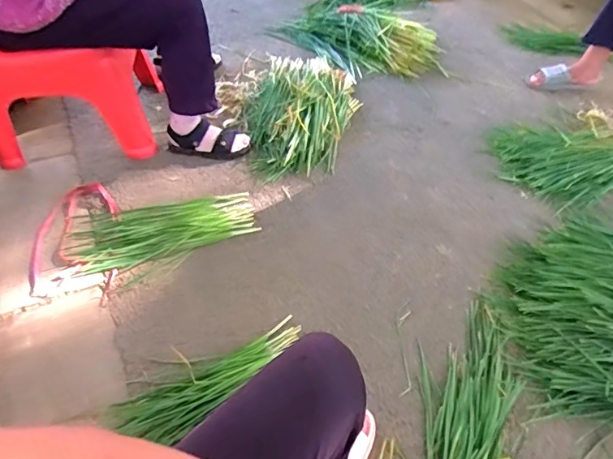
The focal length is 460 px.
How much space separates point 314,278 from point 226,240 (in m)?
0.238

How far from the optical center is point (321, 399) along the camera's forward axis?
0.436 m

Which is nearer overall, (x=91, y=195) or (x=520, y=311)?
(x=520, y=311)

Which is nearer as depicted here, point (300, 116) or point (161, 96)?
point (300, 116)

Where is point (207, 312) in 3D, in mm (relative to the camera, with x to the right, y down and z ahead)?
(-209, 178, 1011)

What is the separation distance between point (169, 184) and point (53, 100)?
0.528 meters

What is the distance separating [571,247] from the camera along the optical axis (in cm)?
107.4

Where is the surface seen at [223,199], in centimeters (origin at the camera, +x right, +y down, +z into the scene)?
(-21.3, -7.7, 122.7)

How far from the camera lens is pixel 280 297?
1.034m

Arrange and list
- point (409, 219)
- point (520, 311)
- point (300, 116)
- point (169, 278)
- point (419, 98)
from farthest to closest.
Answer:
1. point (419, 98)
2. point (300, 116)
3. point (409, 219)
4. point (169, 278)
5. point (520, 311)

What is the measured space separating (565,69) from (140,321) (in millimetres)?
1587

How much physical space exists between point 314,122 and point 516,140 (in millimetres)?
620

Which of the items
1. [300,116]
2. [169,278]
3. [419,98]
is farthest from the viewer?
[419,98]

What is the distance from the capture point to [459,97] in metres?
1.565

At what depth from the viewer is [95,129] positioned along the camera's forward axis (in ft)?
5.003

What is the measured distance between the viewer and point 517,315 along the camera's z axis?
972 mm

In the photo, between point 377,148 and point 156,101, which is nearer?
point 377,148

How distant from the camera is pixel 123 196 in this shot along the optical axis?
4.203 feet

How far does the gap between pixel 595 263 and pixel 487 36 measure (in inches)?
51.31

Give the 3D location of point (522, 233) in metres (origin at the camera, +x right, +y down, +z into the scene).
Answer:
(0.558, 0.012, 1.157)

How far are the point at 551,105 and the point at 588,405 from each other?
3.562 feet

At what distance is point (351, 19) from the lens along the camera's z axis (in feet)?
5.663

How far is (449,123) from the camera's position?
147.9 centimetres
